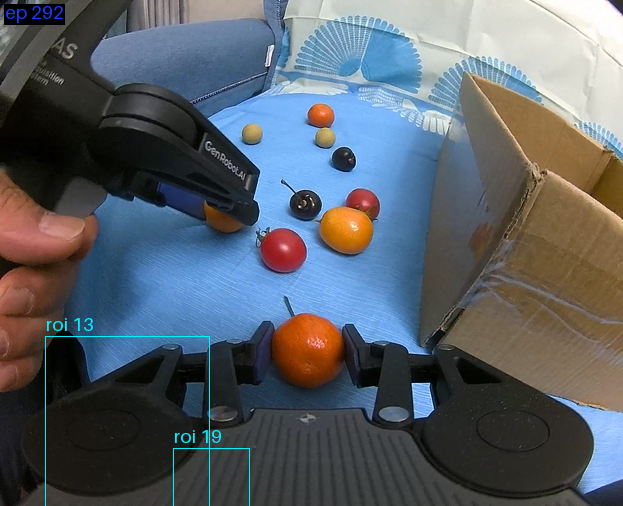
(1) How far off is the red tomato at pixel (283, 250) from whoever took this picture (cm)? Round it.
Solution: 20 cm
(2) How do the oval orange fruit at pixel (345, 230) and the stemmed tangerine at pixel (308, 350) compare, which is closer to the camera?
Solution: The stemmed tangerine
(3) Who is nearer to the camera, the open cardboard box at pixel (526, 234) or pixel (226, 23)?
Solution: The open cardboard box at pixel (526, 234)
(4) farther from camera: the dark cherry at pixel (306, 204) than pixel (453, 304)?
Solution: Yes
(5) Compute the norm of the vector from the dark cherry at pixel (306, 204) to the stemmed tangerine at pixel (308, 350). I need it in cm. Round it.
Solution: 15 cm
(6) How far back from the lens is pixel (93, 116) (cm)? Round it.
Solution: 7 cm
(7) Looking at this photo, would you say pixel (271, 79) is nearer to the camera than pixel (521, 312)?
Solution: No
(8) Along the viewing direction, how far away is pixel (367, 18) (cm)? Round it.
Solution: 44 cm
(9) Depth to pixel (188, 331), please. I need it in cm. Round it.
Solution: 17 cm
